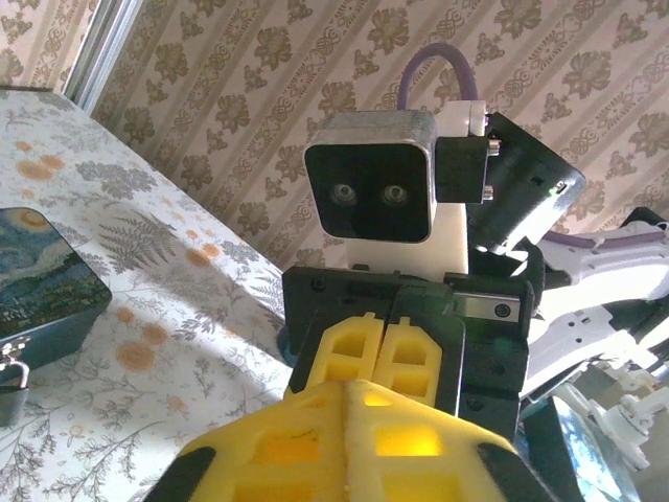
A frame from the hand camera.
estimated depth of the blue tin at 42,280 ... 337 mm
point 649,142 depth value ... 632 mm
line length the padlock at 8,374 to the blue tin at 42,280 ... 76 mm
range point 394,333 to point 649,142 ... 710 mm
